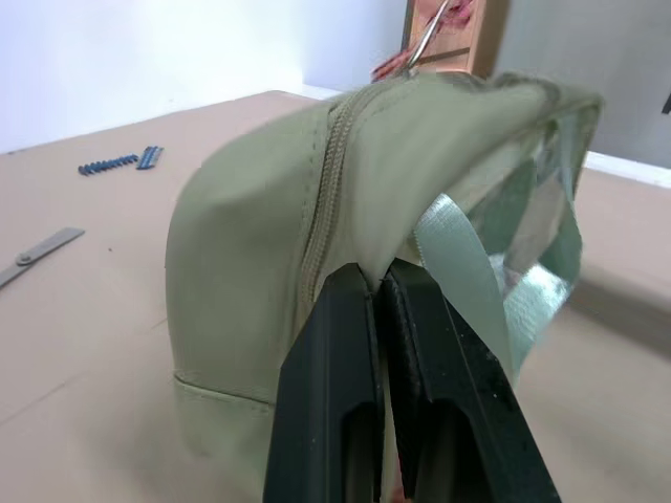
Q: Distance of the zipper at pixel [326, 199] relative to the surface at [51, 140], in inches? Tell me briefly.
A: Just about 23.2 inches.
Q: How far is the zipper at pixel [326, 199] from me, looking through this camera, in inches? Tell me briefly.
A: That's 4.2 inches.
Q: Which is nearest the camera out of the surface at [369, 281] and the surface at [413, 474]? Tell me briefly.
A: Looks like the surface at [413, 474].
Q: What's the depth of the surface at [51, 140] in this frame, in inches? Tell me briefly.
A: Close to 21.4 inches.
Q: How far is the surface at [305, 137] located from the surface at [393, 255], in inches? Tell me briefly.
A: I'd say 1.7 inches.
